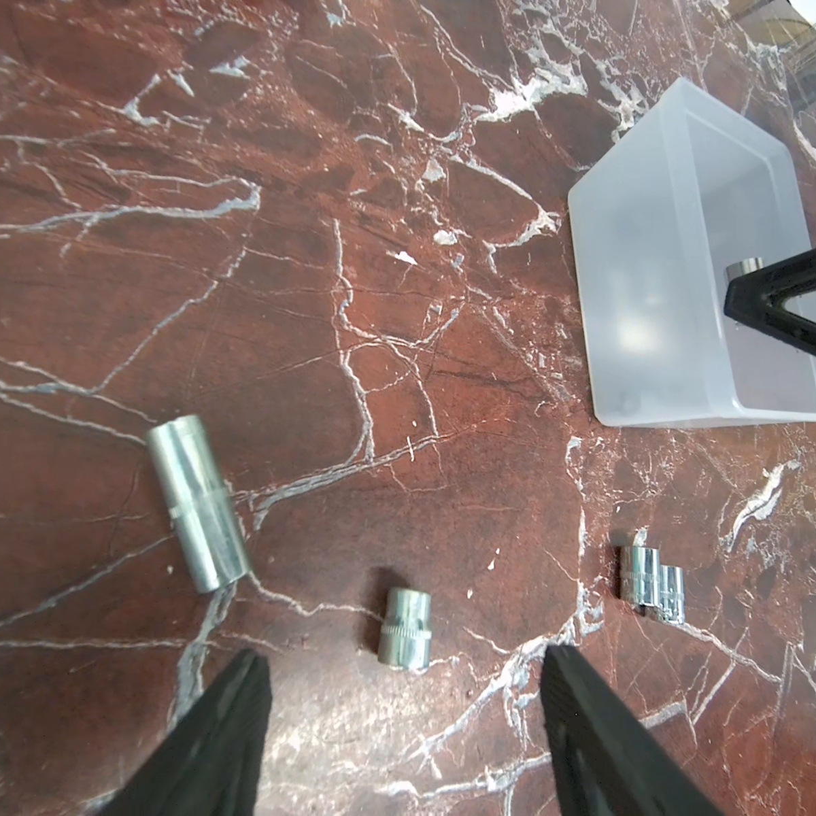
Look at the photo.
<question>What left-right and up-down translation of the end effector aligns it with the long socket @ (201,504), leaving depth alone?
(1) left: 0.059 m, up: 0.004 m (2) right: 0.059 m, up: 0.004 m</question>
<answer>(1)</answer>
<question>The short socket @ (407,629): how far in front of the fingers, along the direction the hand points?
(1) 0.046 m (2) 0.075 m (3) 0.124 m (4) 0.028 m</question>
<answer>(1)</answer>
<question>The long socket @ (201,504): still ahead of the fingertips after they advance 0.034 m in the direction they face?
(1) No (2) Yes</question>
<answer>(2)</answer>
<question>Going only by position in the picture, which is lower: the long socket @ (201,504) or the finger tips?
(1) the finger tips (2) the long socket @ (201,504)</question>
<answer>(1)</answer>
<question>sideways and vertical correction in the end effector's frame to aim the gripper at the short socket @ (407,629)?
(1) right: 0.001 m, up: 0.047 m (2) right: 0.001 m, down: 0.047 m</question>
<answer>(2)</answer>
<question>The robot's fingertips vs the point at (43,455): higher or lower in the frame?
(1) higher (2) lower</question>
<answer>(2)</answer>
